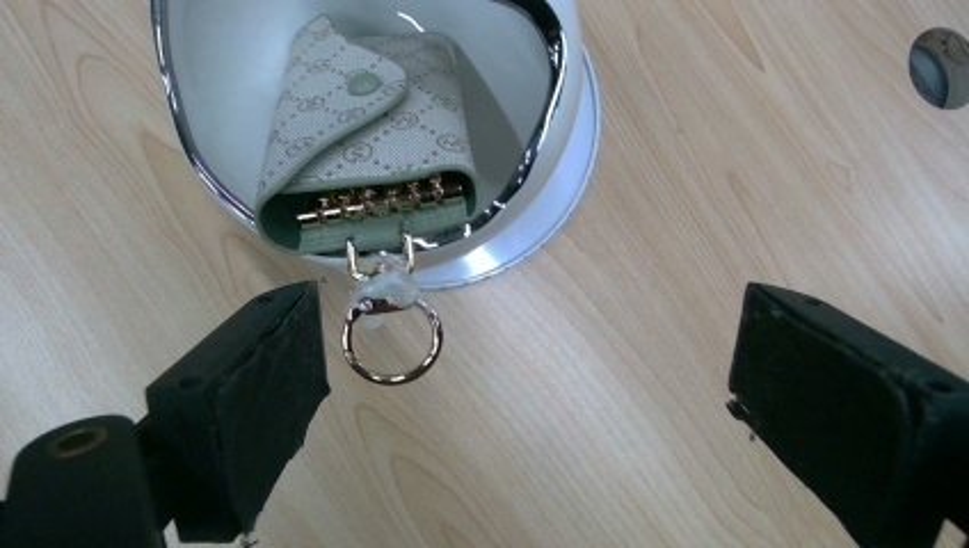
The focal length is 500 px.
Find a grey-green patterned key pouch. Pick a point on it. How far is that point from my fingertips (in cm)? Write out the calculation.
Where the fingertips would meet: pixel (522, 311), depth ≈ 11.2 cm
Grey-green patterned key pouch: pixel (369, 165), depth ≈ 13.8 cm
Ahead = object depth - fingertip depth = 13.8 - 11.2 = 2.6 cm
Right of the fingertips ≈ -4.1 cm
Down from the fingertips ≈ -3.9 cm
Straight-line distance = √(ahead² + right² + down²) = √(2.6² + (-4.1)² + (-3.9)²) = 6.2 cm
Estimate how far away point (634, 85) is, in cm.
25.7
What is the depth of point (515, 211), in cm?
15.2
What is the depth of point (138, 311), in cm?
21.3
